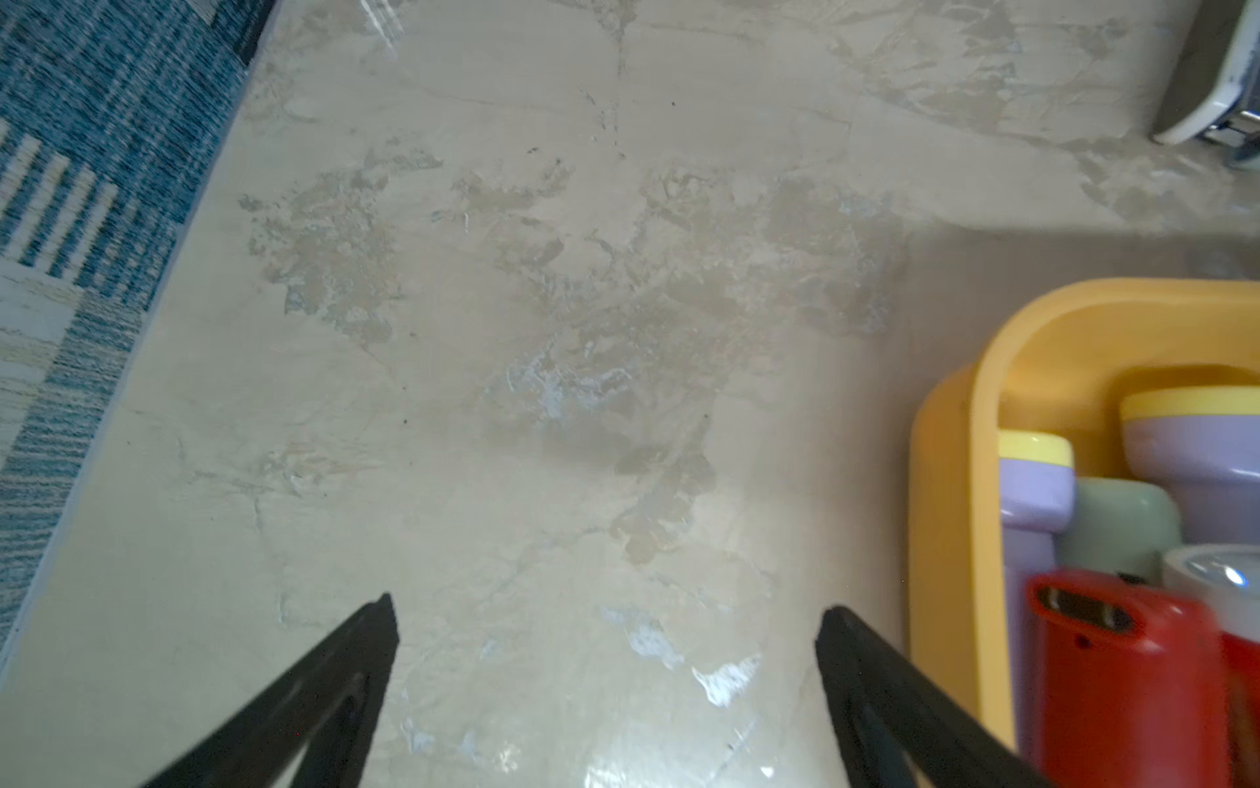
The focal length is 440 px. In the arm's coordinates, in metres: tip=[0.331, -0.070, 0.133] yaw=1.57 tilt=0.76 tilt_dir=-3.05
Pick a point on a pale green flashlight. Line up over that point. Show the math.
Pale green flashlight: at (1125, 525)
Where the gripper would land: (634, 574)
Error right in the image ≈ 0.174 m
Error up in the image ≈ 0.020 m
Image right, in the arm's axes = (cos(yaw), sin(yaw)) = (cos(1.57), sin(1.57)) = (0.001, 1.000)
Image up, in the arm's axes = (-sin(yaw), cos(yaw)) = (-1.000, 0.001)
Move = error right × image right + error up × image up = 0.174 × (0.001, 1.000) + 0.020 × (-1.000, 0.001) = (-0.020, 0.174) m
New position = tip + move = (0.331, -0.070) + (-0.020, 0.174) = (0.311, 0.104) m
Distance to move = √((-0.020)² + 0.174²) = 0.175 m
Lined up before the move (within 0.02 m)? 0.175 ≥ 0.02, so no
